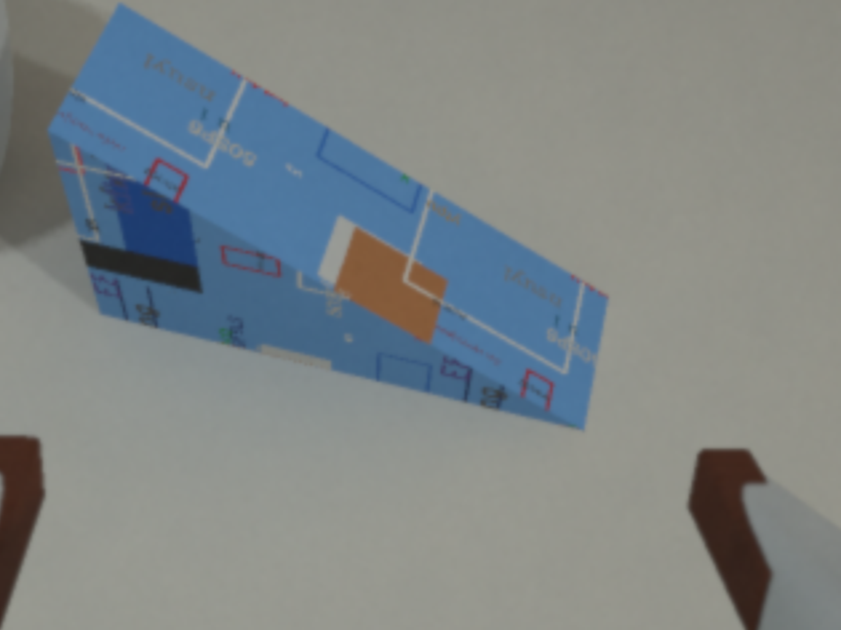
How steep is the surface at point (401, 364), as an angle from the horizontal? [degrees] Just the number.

90

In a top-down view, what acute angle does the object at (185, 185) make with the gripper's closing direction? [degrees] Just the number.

16

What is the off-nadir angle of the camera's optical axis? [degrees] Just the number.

34

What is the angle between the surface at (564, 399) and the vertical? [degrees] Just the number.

61

